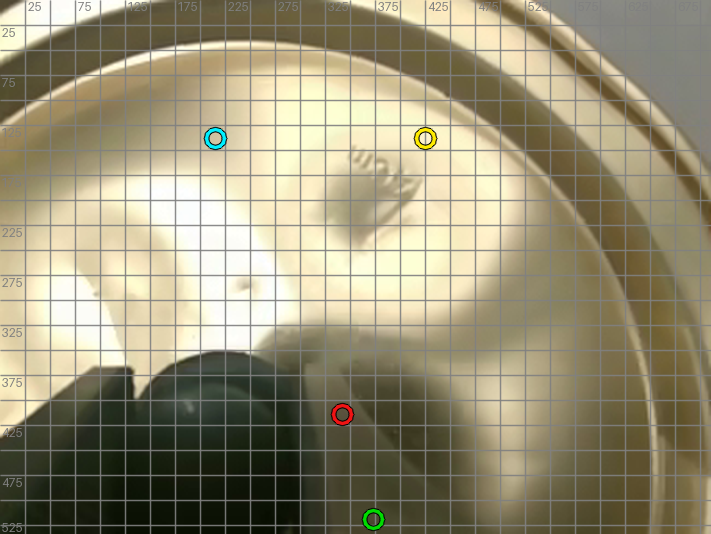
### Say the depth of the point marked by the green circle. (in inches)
3in.

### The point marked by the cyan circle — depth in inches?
6in.

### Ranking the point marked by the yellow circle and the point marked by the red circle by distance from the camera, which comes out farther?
The point marked by the yellow circle.

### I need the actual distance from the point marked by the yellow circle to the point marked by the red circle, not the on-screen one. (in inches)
2in.

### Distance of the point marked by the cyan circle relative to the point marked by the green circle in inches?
3in.

